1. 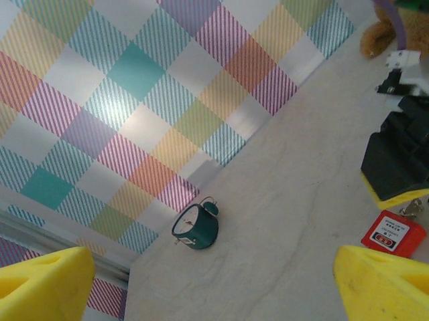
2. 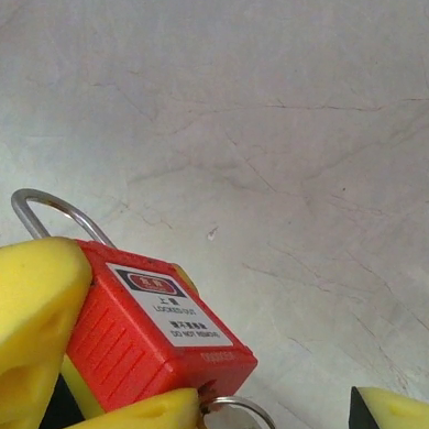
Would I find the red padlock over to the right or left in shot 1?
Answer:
Right
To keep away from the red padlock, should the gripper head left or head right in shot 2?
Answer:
Right
